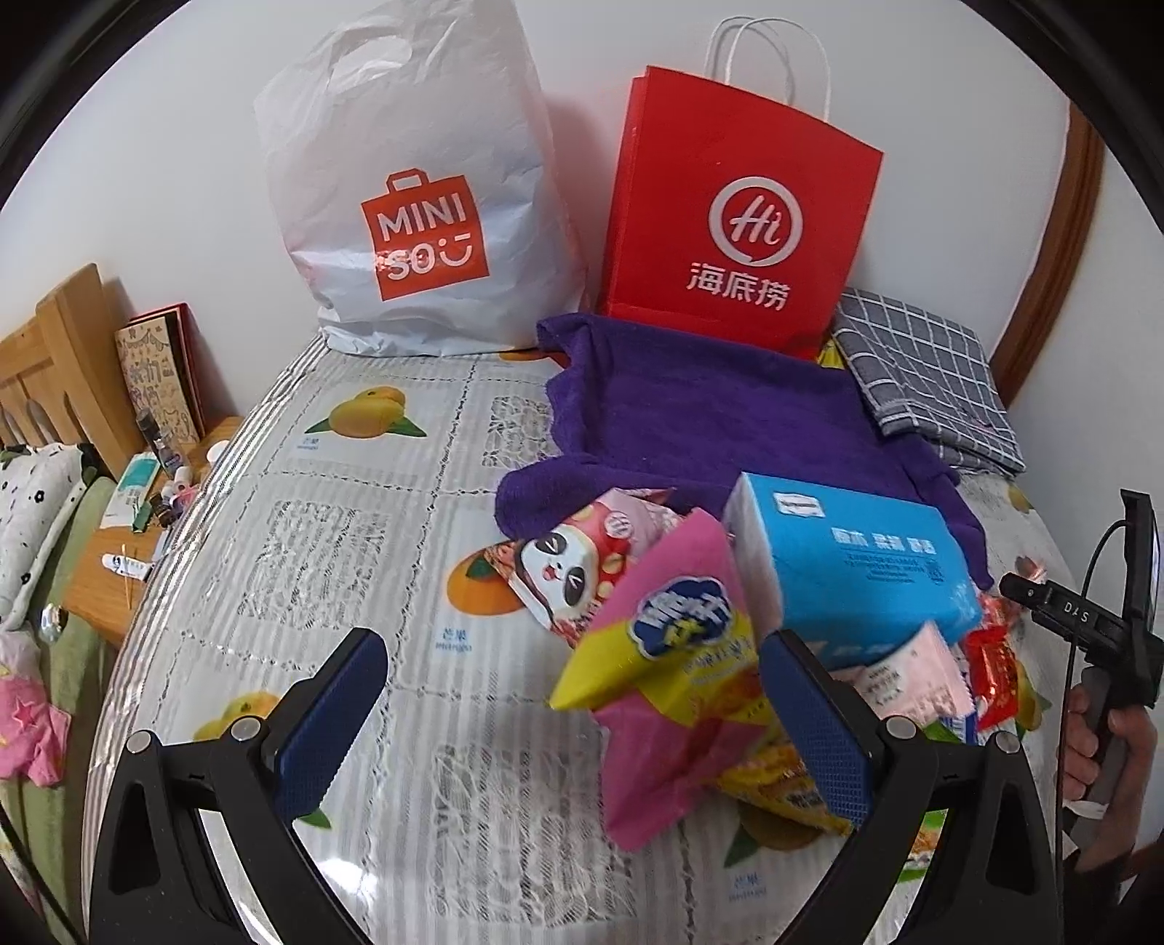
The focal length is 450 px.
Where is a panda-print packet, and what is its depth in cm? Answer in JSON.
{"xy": [564, 572], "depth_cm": 18.1}
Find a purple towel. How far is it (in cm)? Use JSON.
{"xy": [656, 408], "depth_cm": 33.6}
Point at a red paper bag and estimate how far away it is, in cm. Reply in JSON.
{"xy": [741, 201], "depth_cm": 28.5}
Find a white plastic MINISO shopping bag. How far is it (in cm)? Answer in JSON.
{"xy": [409, 152], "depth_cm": 21.9}
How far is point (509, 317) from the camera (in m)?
0.341
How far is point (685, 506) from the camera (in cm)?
23.5
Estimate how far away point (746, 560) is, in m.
0.202
